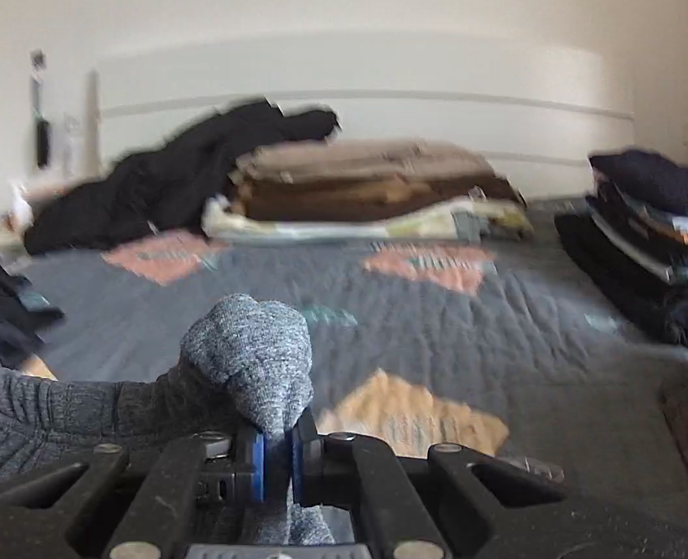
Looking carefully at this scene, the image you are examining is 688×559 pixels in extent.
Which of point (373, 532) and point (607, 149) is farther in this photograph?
point (607, 149)

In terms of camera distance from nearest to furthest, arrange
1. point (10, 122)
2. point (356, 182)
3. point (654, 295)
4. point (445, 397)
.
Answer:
point (445, 397), point (654, 295), point (356, 182), point (10, 122)

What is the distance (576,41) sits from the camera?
1181mm

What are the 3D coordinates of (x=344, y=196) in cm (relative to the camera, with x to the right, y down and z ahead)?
(0.2, -16.8, 98.4)

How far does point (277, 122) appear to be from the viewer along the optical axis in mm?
1025

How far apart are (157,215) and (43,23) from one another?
3.593 feet

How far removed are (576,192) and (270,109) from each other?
2.892 ft

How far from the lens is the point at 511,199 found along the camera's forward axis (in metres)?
1.125

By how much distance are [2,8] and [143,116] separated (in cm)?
88.3

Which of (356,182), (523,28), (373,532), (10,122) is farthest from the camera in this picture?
(10,122)

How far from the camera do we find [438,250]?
3.121 ft

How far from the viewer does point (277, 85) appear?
1.293m

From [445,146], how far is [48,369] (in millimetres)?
916

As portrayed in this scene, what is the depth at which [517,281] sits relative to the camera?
0.815 meters

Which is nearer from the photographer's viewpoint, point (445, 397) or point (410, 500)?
point (410, 500)

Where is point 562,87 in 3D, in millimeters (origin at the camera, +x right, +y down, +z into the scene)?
(636, -543, 1213)

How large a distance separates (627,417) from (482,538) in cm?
51.7

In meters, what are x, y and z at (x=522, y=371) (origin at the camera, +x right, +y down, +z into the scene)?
(0.223, 0.110, 0.566)

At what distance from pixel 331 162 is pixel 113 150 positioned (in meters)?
0.849

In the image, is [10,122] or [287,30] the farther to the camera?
[10,122]

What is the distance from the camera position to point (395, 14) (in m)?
1.233

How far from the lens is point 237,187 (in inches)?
40.10

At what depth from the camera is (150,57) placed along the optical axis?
1305 millimetres
